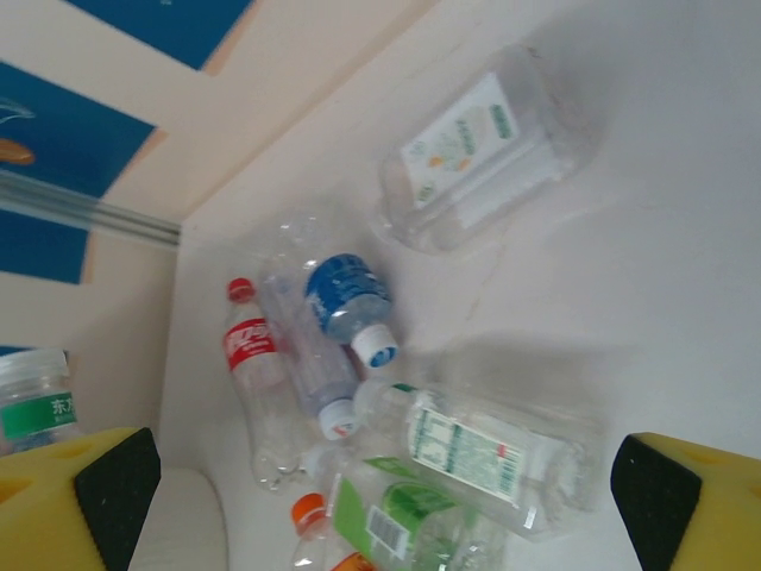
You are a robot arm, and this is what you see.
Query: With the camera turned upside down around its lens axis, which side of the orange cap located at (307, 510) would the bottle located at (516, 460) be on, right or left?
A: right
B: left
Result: B
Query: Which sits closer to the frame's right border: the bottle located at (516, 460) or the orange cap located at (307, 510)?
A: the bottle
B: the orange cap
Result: A
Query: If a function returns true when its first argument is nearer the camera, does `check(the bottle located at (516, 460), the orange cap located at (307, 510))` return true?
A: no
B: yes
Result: B
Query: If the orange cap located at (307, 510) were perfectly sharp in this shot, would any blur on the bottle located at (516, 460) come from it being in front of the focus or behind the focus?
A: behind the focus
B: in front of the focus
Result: B
